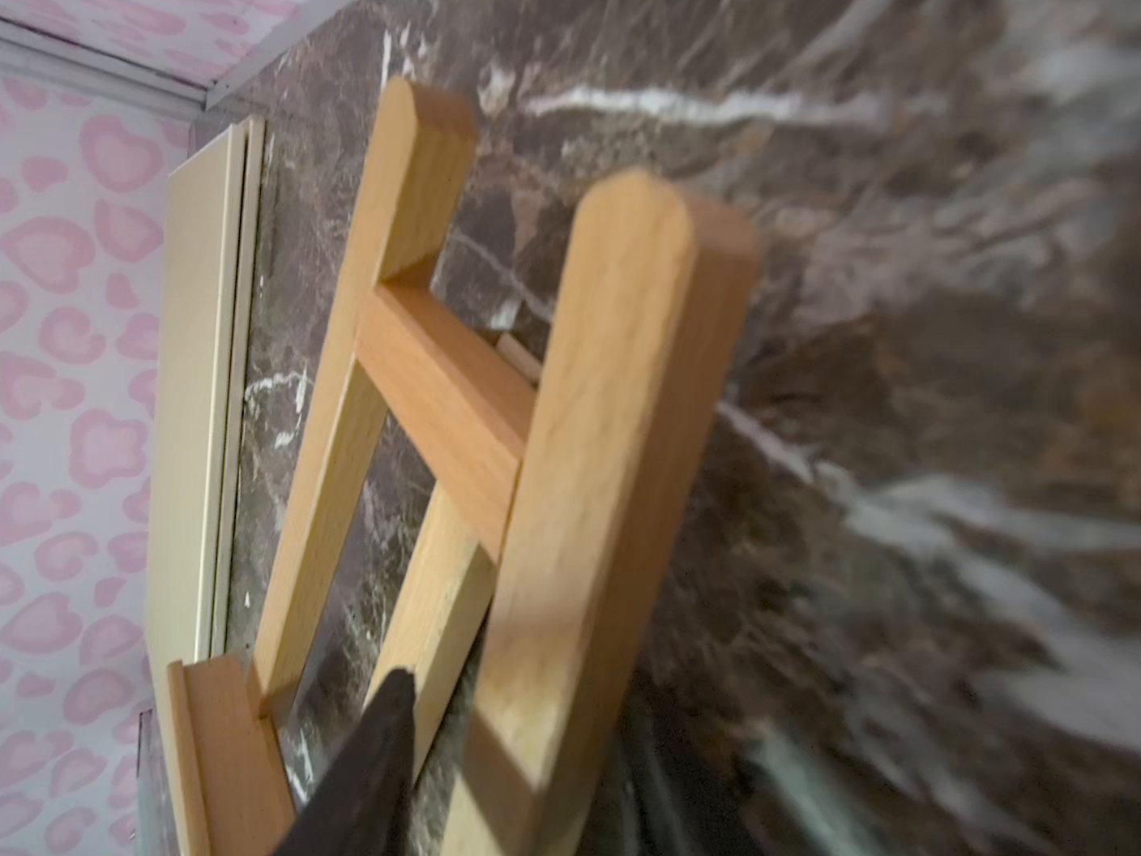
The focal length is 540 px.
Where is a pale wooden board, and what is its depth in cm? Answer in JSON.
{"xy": [664, 251], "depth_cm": 5.8}
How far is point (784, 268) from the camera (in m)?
0.082
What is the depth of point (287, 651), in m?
0.190
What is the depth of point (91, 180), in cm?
57.4
